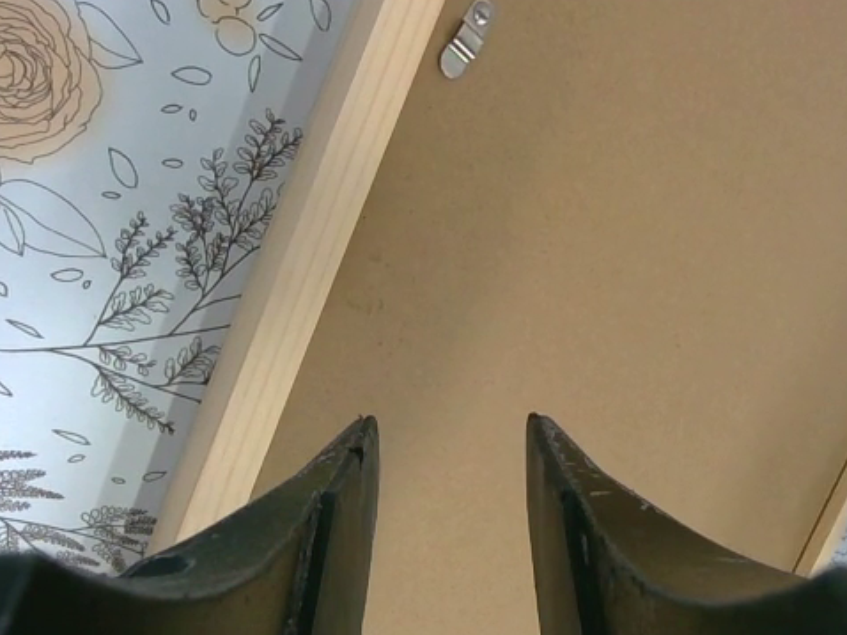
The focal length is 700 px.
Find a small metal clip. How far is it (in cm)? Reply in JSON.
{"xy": [466, 45], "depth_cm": 18.9}
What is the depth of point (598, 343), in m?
0.247
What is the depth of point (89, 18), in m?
0.153
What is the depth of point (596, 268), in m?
0.236
